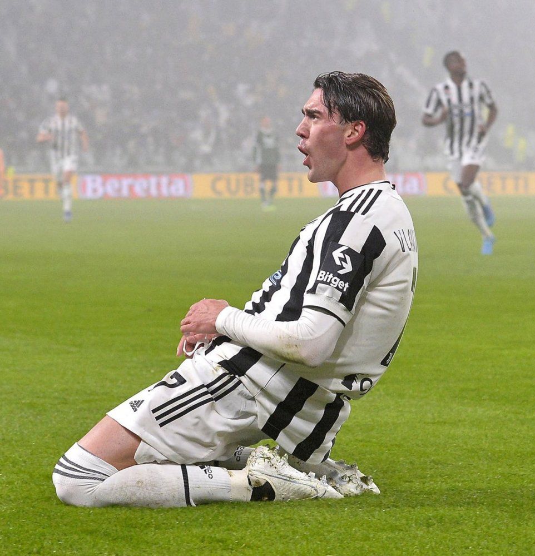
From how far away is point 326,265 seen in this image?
255 cm

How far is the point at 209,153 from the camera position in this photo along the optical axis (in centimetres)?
3981

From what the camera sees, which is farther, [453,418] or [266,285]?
[453,418]

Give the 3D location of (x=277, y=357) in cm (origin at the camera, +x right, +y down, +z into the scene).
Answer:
(3, 21, 266)

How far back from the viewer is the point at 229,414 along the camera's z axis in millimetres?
2801

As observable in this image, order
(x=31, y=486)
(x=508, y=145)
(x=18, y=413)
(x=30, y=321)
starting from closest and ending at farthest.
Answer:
(x=31, y=486)
(x=18, y=413)
(x=30, y=321)
(x=508, y=145)

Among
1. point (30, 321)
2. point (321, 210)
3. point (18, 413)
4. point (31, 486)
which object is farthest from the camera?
point (321, 210)

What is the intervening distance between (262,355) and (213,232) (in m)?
13.7

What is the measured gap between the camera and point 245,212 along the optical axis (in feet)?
76.4

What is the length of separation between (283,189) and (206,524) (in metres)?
31.9

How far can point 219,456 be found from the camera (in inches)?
114

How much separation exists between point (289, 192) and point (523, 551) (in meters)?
31.9

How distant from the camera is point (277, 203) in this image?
28.5 meters

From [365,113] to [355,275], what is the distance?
449 mm

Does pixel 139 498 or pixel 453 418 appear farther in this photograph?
pixel 453 418

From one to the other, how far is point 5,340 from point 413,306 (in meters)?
3.19

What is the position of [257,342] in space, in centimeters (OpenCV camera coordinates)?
(-3, 17, 267)

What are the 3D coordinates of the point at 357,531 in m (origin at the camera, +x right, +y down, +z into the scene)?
(0.24, 0.67, 2.60)

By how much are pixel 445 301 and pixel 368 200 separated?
5584mm

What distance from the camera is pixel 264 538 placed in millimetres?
2551

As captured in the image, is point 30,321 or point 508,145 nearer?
point 30,321

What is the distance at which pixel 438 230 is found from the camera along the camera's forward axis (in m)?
17.0

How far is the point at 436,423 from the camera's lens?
13.2ft
